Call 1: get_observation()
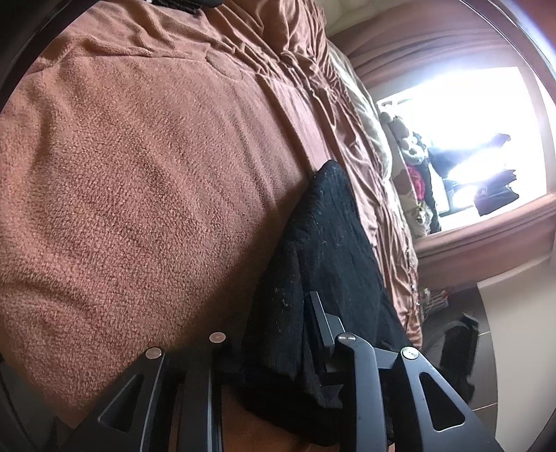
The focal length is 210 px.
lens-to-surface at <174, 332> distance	0.08 meters.
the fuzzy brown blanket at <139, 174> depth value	0.08 meters.
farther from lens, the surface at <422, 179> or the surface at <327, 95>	The surface at <422, 179>.
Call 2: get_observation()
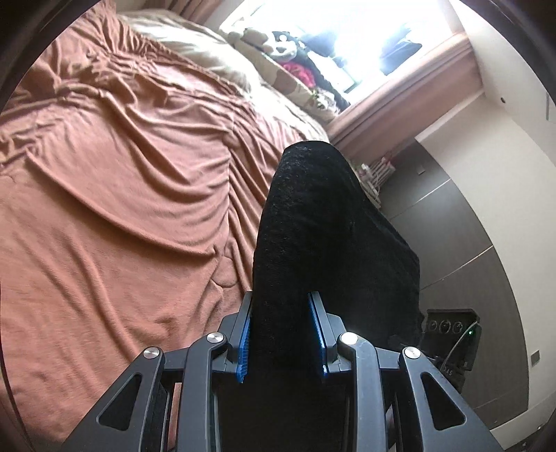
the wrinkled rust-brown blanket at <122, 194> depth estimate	0.24 meters.
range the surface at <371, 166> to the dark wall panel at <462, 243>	1.12 meters.
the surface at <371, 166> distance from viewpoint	1.87 meters.
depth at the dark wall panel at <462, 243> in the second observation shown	1.28 meters.
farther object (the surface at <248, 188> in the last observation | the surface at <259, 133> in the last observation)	The surface at <259, 133> in the last observation.
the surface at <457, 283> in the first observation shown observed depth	1.57 meters.
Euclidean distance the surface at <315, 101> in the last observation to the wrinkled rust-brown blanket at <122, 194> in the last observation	1.70 meters.
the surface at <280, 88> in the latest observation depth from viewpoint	1.33 meters.
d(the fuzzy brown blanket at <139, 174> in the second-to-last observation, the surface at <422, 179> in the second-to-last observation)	2.09 meters.
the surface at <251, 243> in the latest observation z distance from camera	0.38 meters.
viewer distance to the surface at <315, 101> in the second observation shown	1.46 meters.
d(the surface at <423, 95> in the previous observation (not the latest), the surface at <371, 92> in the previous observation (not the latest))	1.02 meters.
